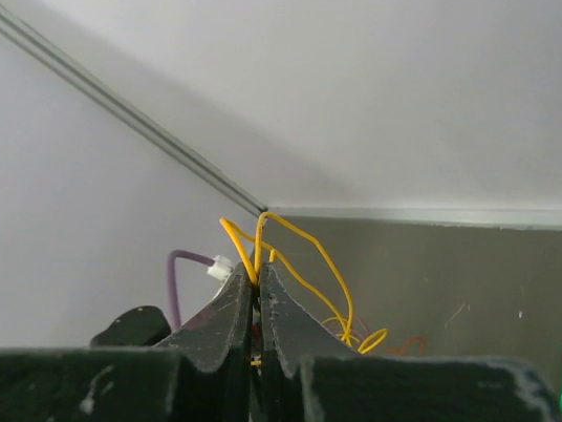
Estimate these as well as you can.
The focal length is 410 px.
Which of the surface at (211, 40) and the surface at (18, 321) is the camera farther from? The surface at (18, 321).
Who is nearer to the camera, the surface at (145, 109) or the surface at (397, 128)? The surface at (397, 128).
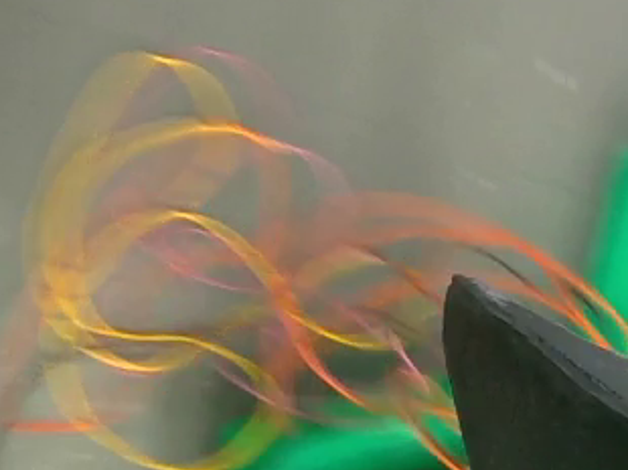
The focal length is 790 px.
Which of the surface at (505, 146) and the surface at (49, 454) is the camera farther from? The surface at (505, 146).
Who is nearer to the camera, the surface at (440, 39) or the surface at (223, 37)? The surface at (223, 37).
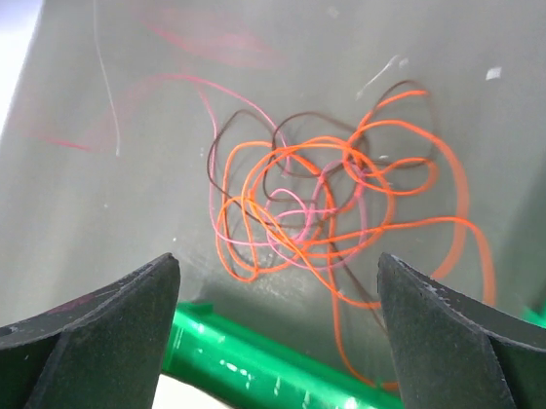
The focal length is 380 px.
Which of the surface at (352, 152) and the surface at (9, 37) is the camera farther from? The surface at (9, 37).
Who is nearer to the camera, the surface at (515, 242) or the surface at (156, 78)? The surface at (515, 242).
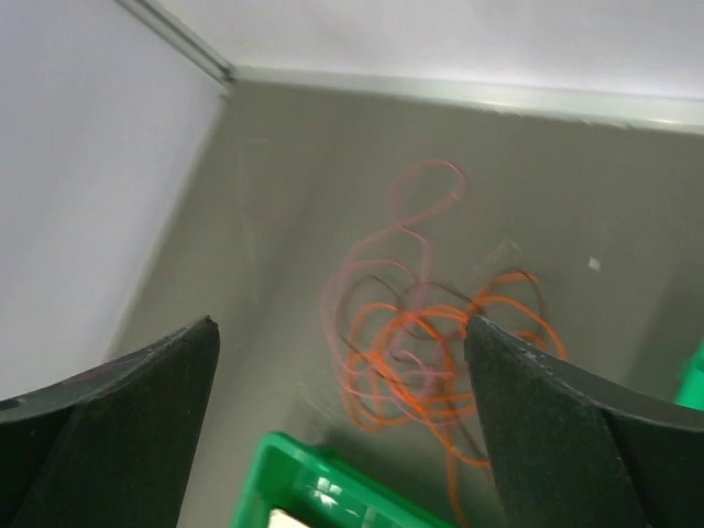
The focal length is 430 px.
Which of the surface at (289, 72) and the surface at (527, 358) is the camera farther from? The surface at (289, 72).
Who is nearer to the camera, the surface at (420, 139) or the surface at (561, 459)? The surface at (561, 459).
